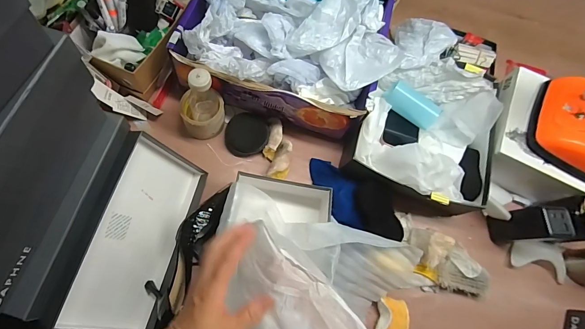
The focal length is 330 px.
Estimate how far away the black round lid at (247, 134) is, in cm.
69.6
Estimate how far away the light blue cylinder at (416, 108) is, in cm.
68.8
